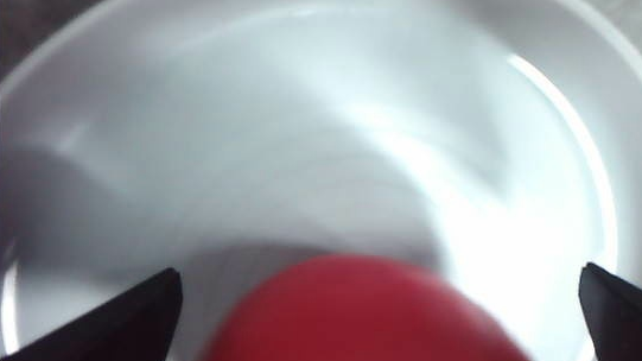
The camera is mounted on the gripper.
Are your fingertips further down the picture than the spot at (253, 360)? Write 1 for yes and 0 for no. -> 0
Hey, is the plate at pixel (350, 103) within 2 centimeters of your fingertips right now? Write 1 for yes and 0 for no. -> 0
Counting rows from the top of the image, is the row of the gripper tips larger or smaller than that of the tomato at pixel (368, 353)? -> smaller
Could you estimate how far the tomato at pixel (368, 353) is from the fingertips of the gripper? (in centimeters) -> 2.3 centimeters
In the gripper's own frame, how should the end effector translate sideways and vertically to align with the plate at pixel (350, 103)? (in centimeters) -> left 0.9 centimeters, up 3.7 centimeters
